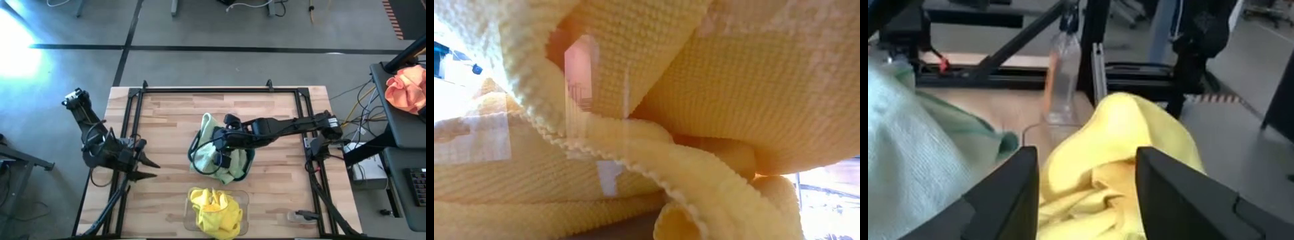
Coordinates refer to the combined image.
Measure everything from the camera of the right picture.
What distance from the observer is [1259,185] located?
88.98 inches

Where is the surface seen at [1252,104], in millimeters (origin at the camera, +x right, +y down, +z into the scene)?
(1273, -124, 3061)

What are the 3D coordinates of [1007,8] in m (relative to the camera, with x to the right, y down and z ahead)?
(-0.207, -0.316, 1.097)

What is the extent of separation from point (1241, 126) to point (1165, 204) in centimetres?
295.5

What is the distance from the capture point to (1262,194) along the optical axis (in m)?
2.183

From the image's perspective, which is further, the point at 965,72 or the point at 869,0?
the point at 965,72

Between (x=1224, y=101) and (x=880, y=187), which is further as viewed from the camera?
(x=1224, y=101)

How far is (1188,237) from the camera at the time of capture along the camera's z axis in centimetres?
7.8

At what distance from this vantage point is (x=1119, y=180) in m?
0.357

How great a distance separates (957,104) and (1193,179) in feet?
2.220

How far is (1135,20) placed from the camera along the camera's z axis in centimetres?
392.0

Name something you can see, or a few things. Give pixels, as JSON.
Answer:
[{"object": "clear bottle", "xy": [1062, 78]}]

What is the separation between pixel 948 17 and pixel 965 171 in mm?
874

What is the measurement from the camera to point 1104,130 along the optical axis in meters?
0.375

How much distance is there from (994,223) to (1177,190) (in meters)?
0.037

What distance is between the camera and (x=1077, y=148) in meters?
0.383

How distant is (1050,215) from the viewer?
36.2 cm

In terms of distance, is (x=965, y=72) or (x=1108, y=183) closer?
(x=1108, y=183)
